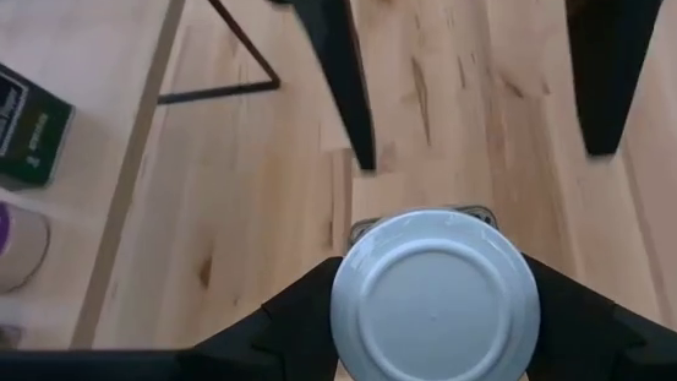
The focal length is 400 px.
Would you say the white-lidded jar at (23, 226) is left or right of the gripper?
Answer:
That's left.
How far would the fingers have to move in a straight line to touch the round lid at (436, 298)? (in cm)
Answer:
It's 2.8 centimetres.
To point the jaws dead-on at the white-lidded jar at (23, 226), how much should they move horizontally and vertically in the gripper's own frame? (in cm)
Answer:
Move the gripper 20.3 centimetres to the left and 2.5 centimetres down.
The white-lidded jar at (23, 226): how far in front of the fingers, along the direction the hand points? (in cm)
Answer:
Roughly 9.2 centimetres ahead of the tips.
